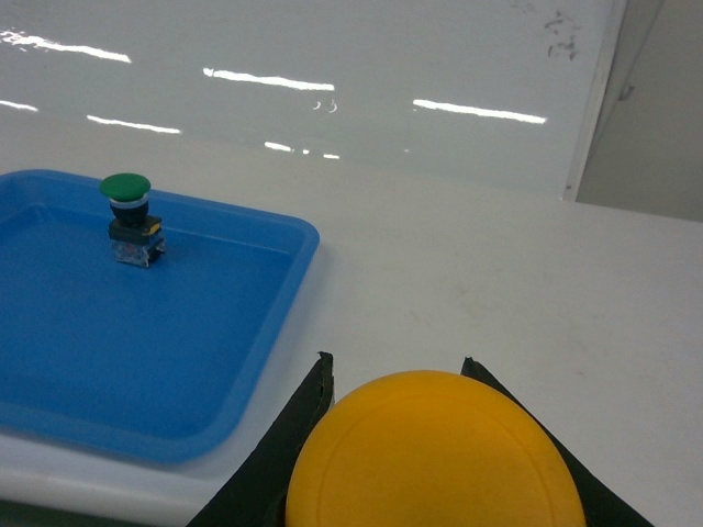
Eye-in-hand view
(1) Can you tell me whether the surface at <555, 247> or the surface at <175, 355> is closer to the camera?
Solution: The surface at <175, 355>
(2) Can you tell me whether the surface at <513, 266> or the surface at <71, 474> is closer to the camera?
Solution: The surface at <71, 474>
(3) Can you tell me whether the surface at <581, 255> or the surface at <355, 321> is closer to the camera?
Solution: The surface at <355, 321>
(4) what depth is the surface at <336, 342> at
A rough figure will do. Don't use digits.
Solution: Thirty-six centimetres
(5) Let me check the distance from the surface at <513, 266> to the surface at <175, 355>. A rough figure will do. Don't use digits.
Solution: Thirty-five centimetres
